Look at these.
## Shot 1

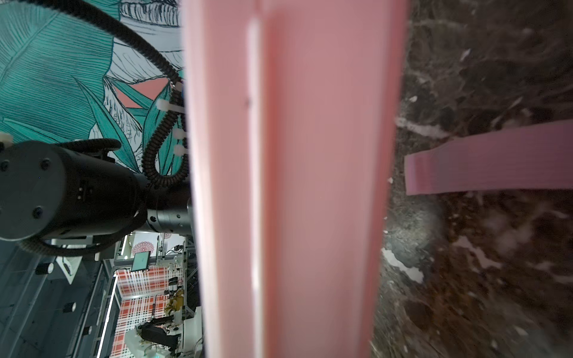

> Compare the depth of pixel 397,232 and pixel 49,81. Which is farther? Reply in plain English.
Out of pixel 397,232 and pixel 49,81, the one further from the camera is pixel 49,81.
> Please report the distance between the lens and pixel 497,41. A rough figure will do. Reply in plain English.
In camera coordinates, pixel 497,41 has a depth of 0.10 m.
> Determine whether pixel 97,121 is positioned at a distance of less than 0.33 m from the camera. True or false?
false
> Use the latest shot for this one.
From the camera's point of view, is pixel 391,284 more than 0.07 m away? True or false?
true
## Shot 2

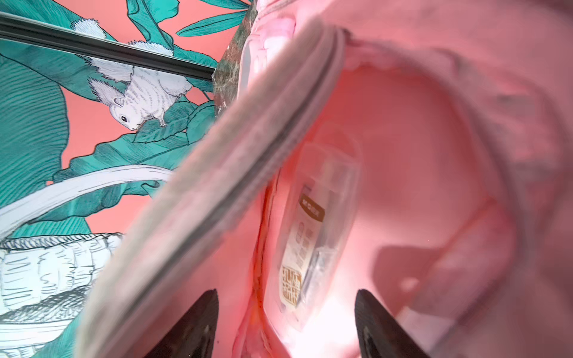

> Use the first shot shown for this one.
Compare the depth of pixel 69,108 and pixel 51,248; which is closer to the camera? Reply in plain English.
Comparing pixel 69,108 with pixel 51,248, the nearer to the camera is pixel 51,248.
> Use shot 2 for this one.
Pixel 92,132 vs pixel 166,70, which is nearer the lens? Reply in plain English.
Between pixel 92,132 and pixel 166,70, the lens is nearest to pixel 92,132.
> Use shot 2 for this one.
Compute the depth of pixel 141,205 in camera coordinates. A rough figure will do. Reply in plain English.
Relative to the camera, pixel 141,205 sits at a depth of 0.55 m.
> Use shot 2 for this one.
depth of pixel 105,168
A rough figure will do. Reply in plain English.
From the lens, pixel 105,168 is about 0.51 m away.
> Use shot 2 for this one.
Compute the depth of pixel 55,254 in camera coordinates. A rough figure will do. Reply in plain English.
In camera coordinates, pixel 55,254 has a depth of 0.46 m.
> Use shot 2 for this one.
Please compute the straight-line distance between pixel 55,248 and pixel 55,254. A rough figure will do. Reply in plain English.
The distance separating pixel 55,248 and pixel 55,254 is roughly 0.01 m.
